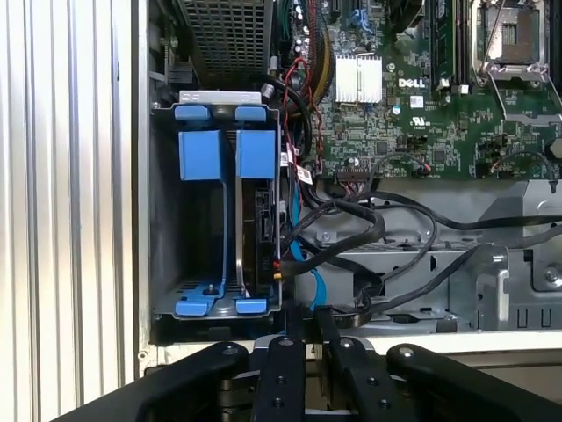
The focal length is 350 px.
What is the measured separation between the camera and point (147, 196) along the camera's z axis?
174mm

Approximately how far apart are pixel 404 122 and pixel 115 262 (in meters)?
0.308

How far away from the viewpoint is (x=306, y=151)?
0.278 metres

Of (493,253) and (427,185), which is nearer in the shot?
(493,253)

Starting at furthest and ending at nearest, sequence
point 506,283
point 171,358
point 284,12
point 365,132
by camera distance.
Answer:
point 365,132, point 284,12, point 506,283, point 171,358

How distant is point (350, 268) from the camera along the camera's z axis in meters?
0.250

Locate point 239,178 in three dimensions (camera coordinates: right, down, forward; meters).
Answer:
(-0.023, -0.020, 0.193)

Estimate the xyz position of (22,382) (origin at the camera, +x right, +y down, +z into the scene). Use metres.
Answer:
(-0.241, 0.156, 0.322)

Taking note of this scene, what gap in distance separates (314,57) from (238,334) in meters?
0.205

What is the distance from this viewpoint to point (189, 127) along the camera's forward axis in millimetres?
188

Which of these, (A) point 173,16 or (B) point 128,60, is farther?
(B) point 128,60

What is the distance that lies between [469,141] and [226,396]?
34.1 centimetres

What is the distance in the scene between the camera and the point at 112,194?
0.333 metres

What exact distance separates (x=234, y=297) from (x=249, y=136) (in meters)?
0.088

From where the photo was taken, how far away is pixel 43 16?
32.8cm

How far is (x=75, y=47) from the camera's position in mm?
331

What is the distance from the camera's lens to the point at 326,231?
340 millimetres
